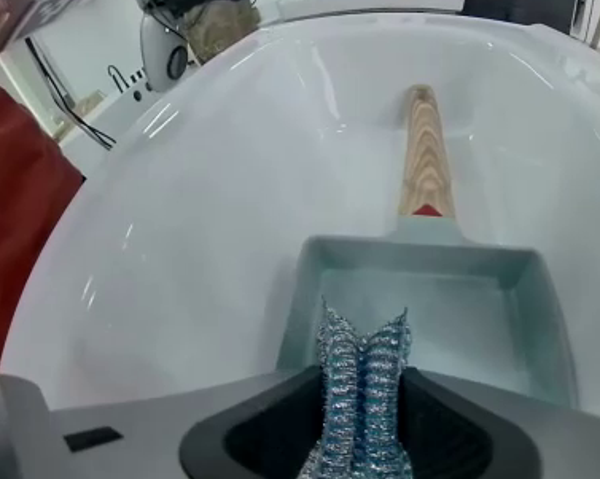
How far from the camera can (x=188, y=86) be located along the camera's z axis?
194 mm

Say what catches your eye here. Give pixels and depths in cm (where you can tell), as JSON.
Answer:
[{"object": "pan", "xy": [502, 311]}, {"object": "scrubber", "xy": [362, 405], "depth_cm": 6.3}]

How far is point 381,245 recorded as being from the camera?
14.2cm

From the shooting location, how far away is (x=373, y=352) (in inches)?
2.75

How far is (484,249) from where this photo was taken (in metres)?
0.117

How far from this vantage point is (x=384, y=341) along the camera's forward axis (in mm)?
71

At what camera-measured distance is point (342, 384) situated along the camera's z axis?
0.067 metres

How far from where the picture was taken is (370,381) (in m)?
0.066

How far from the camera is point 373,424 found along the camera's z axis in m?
0.060
